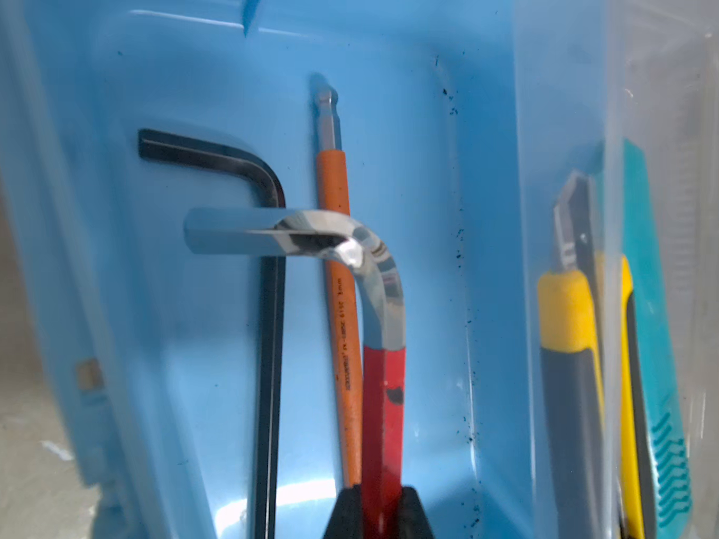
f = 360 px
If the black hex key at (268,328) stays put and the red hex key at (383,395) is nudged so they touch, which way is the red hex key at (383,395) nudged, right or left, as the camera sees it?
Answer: left
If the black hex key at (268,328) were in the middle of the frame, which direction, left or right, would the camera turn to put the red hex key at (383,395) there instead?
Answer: right
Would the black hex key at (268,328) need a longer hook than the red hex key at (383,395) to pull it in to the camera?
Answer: yes
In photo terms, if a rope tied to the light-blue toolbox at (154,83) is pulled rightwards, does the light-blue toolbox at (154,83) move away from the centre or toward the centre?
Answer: toward the centre
